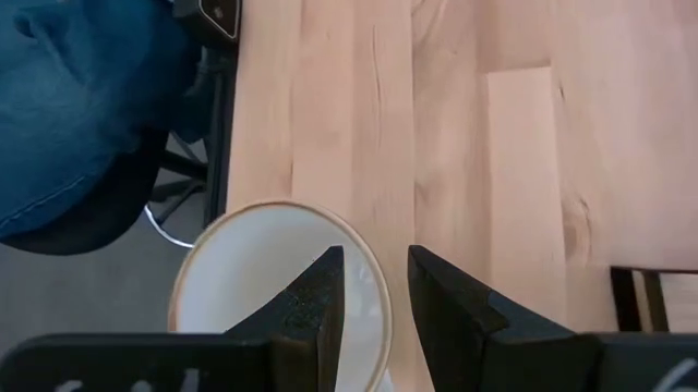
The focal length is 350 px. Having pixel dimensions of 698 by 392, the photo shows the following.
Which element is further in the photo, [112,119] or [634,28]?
[112,119]

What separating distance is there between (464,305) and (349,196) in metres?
0.19

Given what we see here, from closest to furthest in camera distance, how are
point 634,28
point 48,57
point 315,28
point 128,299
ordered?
point 634,28
point 315,28
point 48,57
point 128,299

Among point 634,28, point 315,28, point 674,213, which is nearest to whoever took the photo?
point 674,213

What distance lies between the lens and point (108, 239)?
574mm

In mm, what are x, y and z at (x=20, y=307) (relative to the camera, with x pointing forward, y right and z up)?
(1339, -1250, -412)

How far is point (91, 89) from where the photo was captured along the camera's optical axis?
0.38m

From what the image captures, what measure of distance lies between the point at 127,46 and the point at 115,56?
0.02m

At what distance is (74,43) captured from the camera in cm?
37.5

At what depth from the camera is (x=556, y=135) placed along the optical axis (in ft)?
0.75

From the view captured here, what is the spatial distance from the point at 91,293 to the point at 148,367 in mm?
1564

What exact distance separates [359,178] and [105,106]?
12.58 inches

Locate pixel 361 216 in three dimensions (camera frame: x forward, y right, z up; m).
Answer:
(0.253, 0.010, -0.012)

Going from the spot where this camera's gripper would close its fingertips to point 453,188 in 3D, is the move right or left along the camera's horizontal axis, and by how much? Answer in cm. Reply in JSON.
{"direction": "right", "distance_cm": 6.1}

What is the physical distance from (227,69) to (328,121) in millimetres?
106

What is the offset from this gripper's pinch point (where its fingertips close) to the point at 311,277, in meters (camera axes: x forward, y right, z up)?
(-0.027, -0.019, 0.001)

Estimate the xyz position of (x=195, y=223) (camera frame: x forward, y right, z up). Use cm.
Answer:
(118.1, -50.8, -8.1)

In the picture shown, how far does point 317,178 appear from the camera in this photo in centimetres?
26.6

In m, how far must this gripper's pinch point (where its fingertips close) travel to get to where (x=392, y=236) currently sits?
0.14

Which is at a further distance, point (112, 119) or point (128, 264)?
point (128, 264)

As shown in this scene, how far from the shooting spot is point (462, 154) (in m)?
0.24

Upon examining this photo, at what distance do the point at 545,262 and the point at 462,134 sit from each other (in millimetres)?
99

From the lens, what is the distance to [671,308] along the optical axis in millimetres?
165

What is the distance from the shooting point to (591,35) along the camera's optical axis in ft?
0.77

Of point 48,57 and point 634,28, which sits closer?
point 634,28

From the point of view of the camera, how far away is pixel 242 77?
0.30 m

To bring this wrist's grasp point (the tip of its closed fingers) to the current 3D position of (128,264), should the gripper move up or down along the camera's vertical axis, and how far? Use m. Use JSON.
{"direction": "down", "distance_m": 0.210}
